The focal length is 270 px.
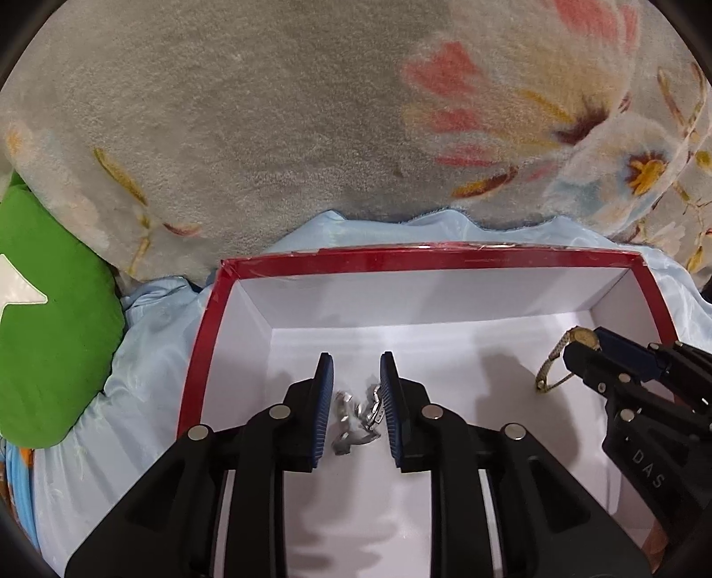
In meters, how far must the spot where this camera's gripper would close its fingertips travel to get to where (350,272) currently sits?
0.055

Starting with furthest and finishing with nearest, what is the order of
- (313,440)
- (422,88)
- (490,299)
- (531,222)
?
1. (531,222)
2. (490,299)
3. (422,88)
4. (313,440)

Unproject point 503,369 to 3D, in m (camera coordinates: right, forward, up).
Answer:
(0.118, 0.190, -0.064)

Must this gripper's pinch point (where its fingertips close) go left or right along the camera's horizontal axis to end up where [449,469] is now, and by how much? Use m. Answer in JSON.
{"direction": "right", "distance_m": 0.022}

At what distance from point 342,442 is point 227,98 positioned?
0.233 m

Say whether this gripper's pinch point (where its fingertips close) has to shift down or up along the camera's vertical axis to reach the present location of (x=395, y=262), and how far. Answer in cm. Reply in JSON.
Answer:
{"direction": "up", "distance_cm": 4.9}

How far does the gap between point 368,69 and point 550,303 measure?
0.723 ft

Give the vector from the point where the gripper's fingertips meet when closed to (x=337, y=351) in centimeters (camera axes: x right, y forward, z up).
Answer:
(-1.4, 8.0, -1.5)

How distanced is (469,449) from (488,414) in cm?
14.4

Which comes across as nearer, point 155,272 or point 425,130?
point 425,130

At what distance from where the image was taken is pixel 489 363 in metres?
0.194

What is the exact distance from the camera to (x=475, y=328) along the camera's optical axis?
0.211 meters

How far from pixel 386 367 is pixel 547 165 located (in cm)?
20.0

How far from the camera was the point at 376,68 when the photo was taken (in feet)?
0.371

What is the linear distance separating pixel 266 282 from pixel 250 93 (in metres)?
0.120

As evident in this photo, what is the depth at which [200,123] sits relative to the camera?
12.9 centimetres

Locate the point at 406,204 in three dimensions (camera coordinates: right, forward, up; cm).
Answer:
(4.1, 21.3, 6.8)

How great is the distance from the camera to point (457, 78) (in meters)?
0.114

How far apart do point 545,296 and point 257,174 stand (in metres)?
0.240

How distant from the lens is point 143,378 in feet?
0.586

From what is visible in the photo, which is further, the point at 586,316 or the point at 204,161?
the point at 586,316

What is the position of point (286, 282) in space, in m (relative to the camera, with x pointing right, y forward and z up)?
(-0.044, 0.171, 0.004)

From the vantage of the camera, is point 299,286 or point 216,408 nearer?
point 216,408

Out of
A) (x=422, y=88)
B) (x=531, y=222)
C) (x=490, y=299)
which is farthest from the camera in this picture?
(x=531, y=222)

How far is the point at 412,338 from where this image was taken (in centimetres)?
21.2

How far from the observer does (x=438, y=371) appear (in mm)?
195

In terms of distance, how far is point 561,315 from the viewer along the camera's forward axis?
0.206 metres
